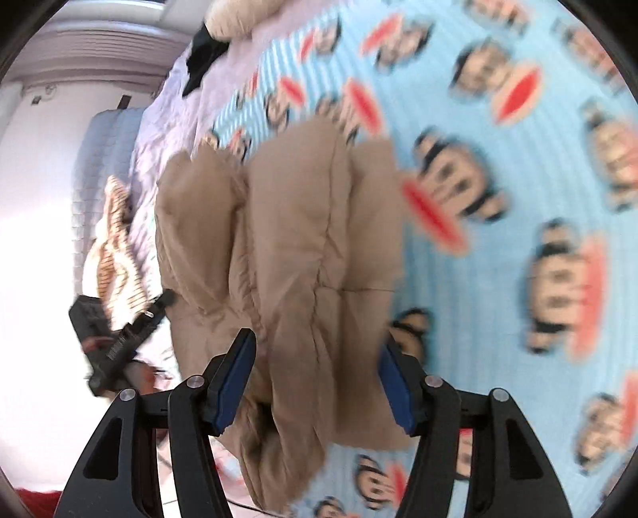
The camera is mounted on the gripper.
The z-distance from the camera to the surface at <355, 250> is 11.3cm.
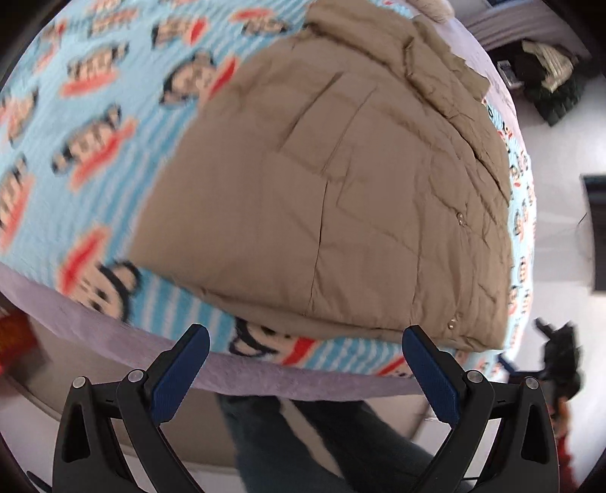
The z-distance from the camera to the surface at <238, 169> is 13.3cm.
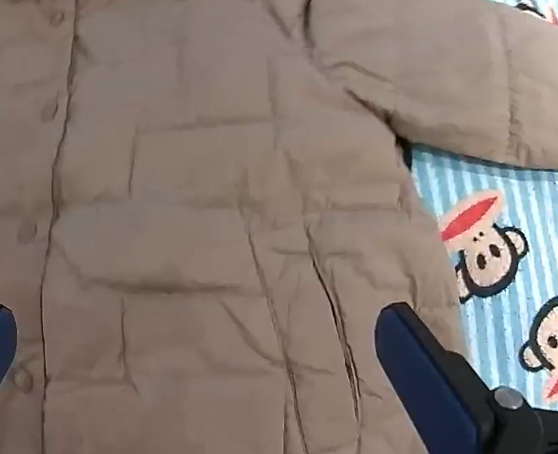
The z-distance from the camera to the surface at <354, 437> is 23.9cm.
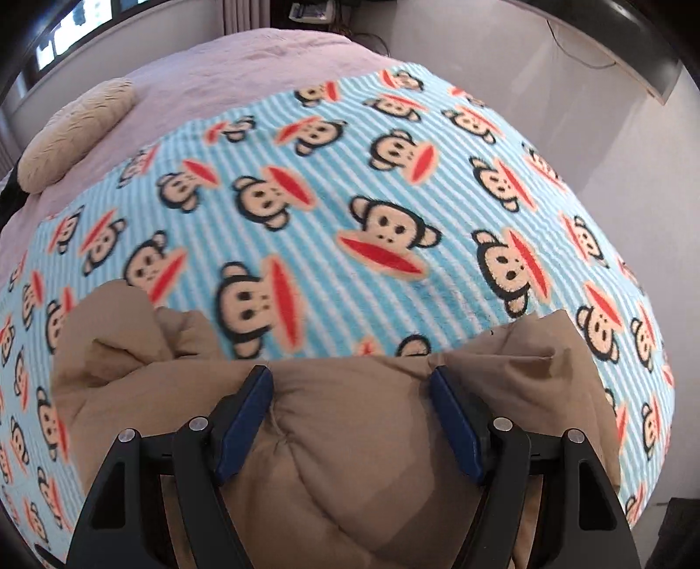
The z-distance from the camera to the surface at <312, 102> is 30.2cm.
